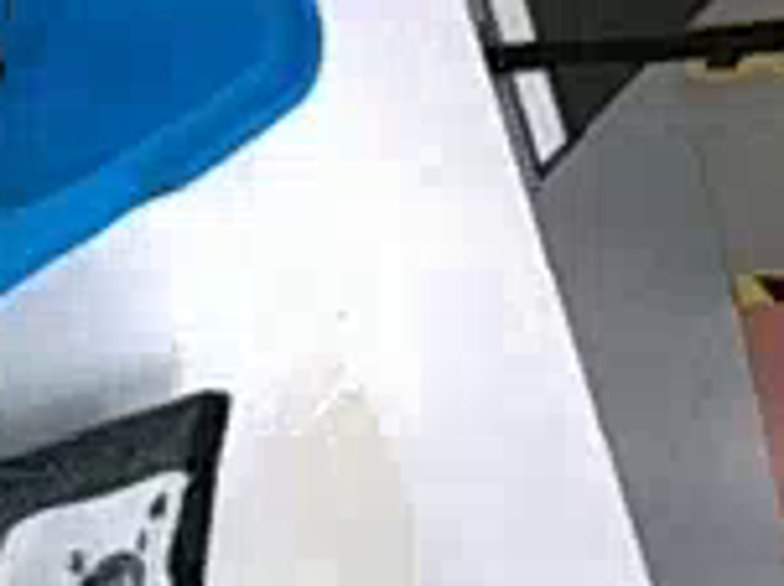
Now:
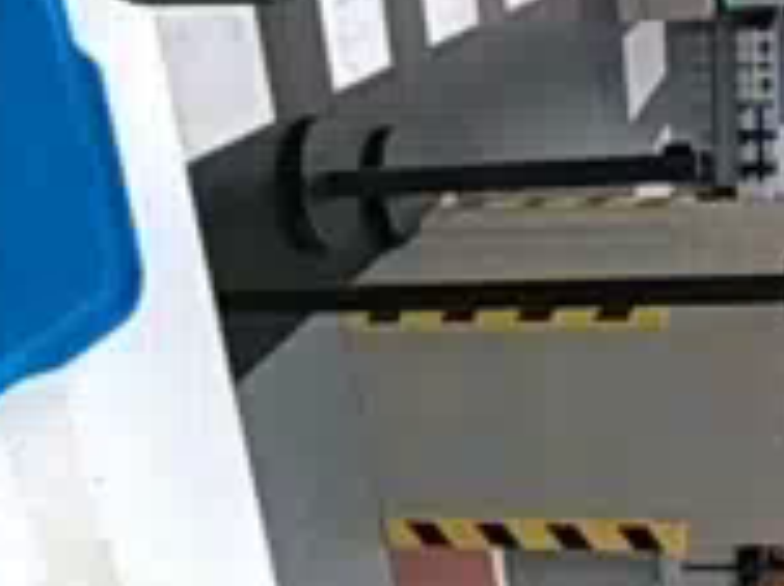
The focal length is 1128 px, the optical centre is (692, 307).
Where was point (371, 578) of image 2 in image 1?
[721, 331]
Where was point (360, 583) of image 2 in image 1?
[711, 336]
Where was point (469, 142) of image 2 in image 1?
out of view
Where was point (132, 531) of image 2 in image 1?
[396, 376]
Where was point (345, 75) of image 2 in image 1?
out of view
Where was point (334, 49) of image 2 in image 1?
out of view
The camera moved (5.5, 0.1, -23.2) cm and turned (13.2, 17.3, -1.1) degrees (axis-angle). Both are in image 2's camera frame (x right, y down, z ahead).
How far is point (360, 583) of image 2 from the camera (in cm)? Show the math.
Same point in image 1: (711, 336)
Lens distortion: small
Without the rotation = (711, 336) rotated by (-13.2, -17.3, 1.1) degrees = (351, 608)
Shift in y = 608 − 583 = 25 px
Pixels from centre = 608 − 307 = 301 px
Depth = (focal length × move down − pixels from centre × move ahead) ÷ shift = (1128 × 0.1 − 301 × (-23.2)) ÷ 25 = (112.8 − (-6983.2)) ÷ 25 = 7096 ÷ 25 = 283.8 cm
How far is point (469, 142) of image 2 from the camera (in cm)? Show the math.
Same point in image 1: out of view, so can't triangulate
Depth ≈ 380.9 cm
